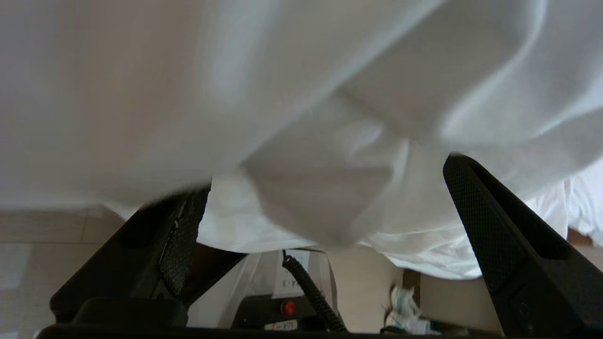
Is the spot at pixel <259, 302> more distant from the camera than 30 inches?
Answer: No
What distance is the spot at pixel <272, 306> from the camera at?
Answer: I'd say 24.2 inches.
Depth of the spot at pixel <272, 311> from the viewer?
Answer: The camera is 24.0 inches from the spot at pixel <272, 311>.
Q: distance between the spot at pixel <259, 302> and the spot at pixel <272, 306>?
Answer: The distance is about 1.2 inches.
